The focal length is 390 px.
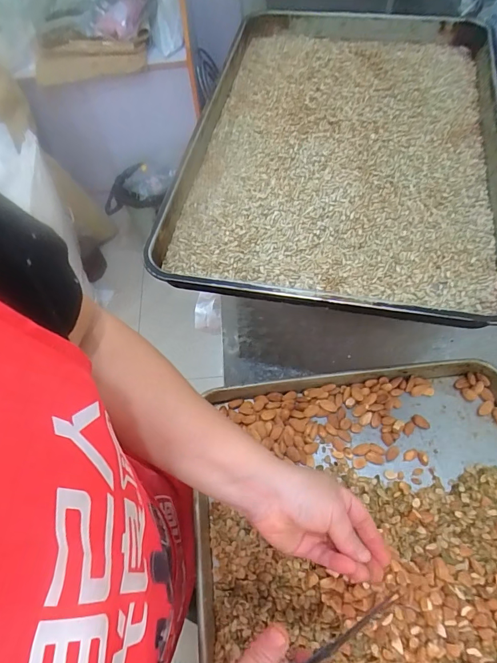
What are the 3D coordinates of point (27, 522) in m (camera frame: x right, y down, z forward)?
(-0.089, 0.077, 0.145)

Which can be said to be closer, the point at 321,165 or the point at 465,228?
the point at 465,228

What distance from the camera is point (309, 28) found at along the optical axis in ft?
2.414

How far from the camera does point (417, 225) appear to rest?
484 millimetres

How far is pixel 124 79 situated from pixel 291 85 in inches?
46.53

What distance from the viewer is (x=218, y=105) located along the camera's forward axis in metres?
0.603

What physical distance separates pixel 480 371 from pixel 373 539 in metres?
0.305

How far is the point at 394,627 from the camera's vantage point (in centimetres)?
35.9

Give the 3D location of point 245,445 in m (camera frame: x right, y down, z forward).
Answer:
(-0.003, 0.097, 0.316)

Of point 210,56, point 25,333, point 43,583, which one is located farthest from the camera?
point 210,56

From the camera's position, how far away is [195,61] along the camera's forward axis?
155.9 cm

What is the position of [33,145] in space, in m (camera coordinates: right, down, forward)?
(-0.683, -0.582, 1.258)

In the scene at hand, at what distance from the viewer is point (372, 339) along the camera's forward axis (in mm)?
569

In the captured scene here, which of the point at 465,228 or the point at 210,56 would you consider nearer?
the point at 465,228

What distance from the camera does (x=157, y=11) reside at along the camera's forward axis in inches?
50.73

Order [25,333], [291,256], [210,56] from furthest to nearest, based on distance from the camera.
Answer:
[210,56], [291,256], [25,333]

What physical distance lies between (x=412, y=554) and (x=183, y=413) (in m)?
0.300

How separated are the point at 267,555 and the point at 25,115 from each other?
1623 mm

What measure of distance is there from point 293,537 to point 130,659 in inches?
6.47

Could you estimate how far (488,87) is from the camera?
599 mm

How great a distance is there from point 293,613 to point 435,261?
1.352 feet

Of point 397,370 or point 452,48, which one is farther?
point 452,48

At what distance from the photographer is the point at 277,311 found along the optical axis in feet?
1.883
